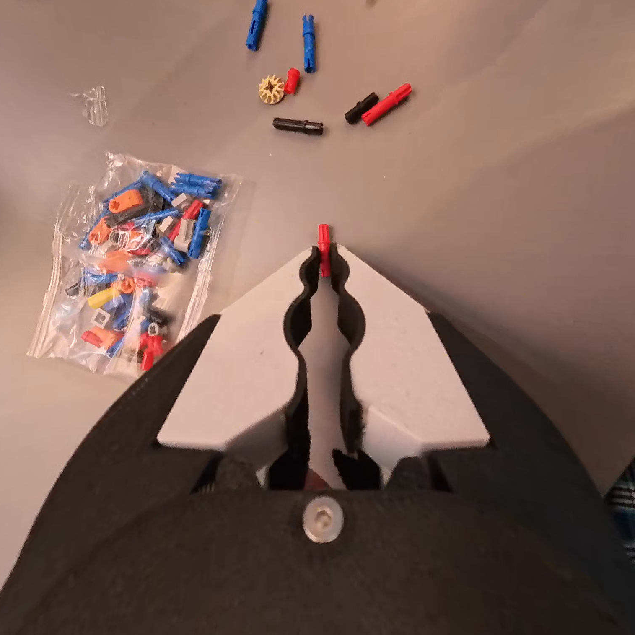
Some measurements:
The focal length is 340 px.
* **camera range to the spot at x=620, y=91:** 12.3 centimetres.
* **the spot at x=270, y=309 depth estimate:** 9.7 centimetres.
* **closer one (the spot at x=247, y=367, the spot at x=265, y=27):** The spot at x=247, y=367.
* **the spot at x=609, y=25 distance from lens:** 12.1 centimetres.
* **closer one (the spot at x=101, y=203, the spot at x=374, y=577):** The spot at x=374, y=577.
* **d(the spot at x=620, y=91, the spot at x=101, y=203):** 24.1 centimetres.
